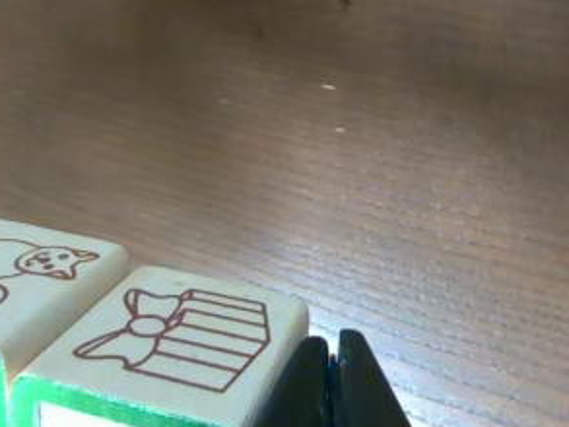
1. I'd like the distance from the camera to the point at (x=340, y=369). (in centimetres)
The depth is 8.2 centimetres.
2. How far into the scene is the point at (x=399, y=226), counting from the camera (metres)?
Depth: 0.236 metres.
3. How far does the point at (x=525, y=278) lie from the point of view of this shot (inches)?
8.8 inches.
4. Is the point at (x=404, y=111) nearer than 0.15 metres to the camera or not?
No
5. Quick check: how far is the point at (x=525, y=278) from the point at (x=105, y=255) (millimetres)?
It comes to 164 millimetres.
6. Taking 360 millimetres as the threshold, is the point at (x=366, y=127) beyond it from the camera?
No
